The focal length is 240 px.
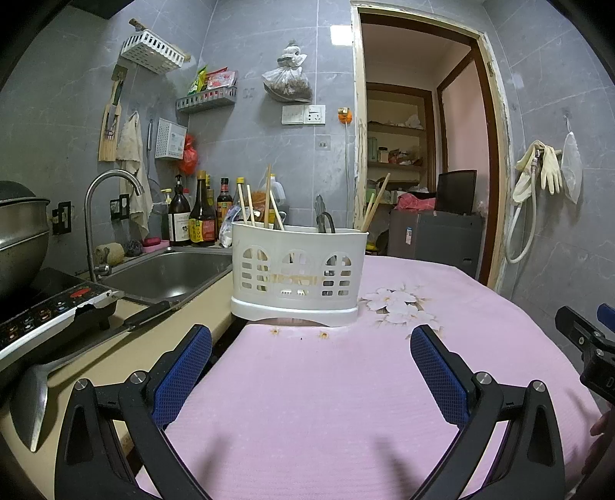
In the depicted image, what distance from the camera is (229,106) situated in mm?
824

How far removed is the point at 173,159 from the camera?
75.9 cm

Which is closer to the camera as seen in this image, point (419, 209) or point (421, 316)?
point (421, 316)

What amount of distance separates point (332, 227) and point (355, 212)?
57.9 cm

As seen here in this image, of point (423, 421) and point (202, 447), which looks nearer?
point (202, 447)

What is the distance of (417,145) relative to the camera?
1936mm

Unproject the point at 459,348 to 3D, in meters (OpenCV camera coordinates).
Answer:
(0.194, 0.114, 0.243)

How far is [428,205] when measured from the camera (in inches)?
66.24

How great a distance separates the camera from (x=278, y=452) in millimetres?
126

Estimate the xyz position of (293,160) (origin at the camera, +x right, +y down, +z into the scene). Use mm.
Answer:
(-60, -381, 858)

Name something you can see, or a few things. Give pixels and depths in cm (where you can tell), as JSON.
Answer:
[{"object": "white plastic utensil caddy", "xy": [298, 275], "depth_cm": 29.7}, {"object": "pink cloth-covered table", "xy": [327, 385], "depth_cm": 20.3}, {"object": "metal spatula", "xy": [35, 392]}, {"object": "sink", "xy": [169, 271], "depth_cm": 68.9}, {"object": "induction cooker", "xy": [42, 312]}]

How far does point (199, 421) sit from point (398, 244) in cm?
153.1

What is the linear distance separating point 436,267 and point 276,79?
85.1 cm

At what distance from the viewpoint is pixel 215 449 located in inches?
4.73

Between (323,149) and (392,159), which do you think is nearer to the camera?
(323,149)

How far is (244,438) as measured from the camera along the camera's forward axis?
0.14 metres

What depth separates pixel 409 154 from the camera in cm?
194.2

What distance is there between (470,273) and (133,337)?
1.60 m
